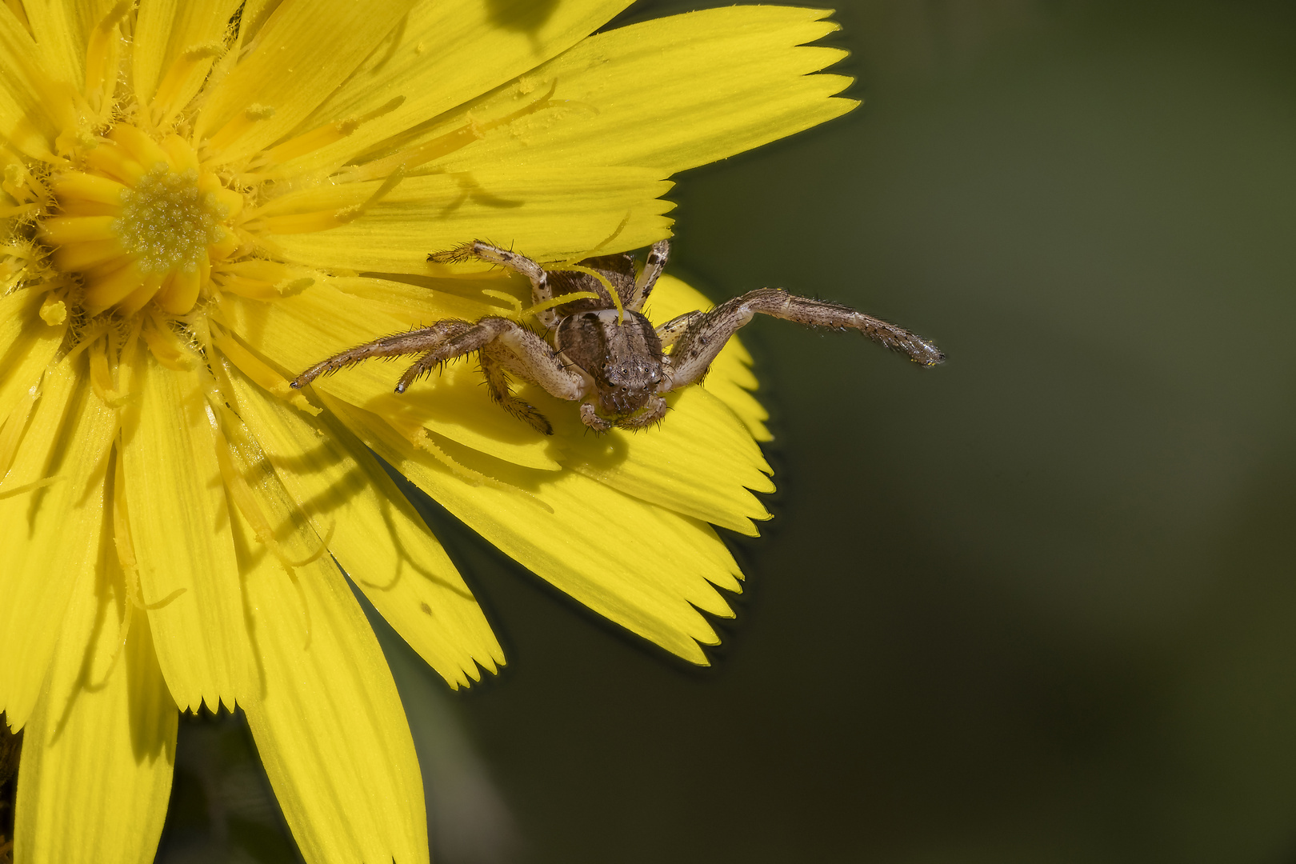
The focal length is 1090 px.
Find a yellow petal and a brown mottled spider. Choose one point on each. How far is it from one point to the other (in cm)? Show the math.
Yellow petal: pixel (578, 539), depth ~ 2.2 cm
Brown mottled spider: pixel (604, 338), depth ~ 2.2 cm
Gap across the image ~ 0.4 cm
Depth gap = 2.2 - 2.2 = 0.0 cm
Distance = sqrt(gap across the image**2 + depth gap**2) = sqrt(0.4**2 + 0.0**2) = 0.4 cm
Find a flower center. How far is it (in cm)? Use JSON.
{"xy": [142, 223], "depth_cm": 1.9}
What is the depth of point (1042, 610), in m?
0.026
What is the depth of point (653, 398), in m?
0.022
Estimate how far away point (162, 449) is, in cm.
2.0
